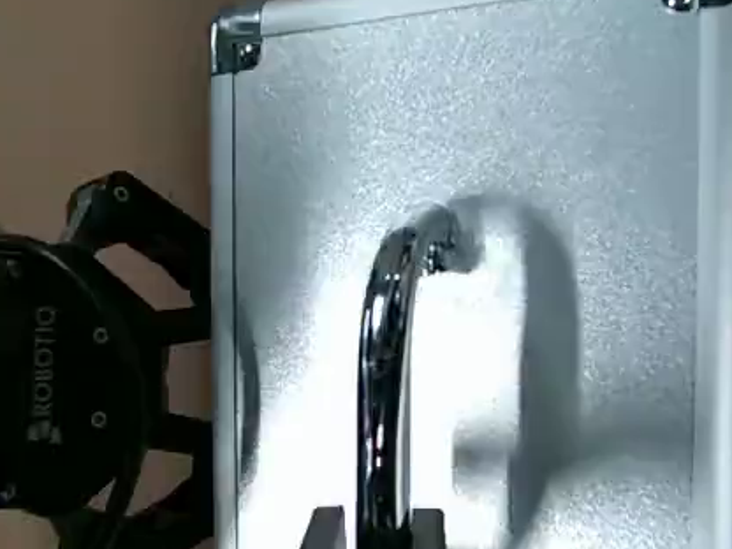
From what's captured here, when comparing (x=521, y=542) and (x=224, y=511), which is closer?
(x=521, y=542)

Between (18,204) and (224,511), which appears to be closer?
(224,511)

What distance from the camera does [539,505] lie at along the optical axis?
167 millimetres

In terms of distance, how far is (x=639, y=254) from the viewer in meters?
0.156

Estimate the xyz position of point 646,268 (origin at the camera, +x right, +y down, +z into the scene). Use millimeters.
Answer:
(66, -1, 156)

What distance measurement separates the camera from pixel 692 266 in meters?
0.152

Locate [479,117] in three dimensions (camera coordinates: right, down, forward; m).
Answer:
(0.029, -0.040, 0.175)

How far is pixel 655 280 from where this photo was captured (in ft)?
0.508

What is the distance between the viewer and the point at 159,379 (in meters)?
0.220

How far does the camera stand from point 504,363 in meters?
0.170

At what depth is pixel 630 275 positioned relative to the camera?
6.19 inches

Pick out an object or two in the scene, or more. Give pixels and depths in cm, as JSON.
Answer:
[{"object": "handle", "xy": [384, 370], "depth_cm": 14.4}]

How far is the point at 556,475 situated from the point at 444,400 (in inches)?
1.35

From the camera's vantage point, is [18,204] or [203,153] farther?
[18,204]

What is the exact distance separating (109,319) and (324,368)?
0.068 m

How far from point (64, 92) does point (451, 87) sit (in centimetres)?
37.2

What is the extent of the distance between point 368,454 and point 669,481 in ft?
0.238

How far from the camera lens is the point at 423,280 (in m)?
0.179
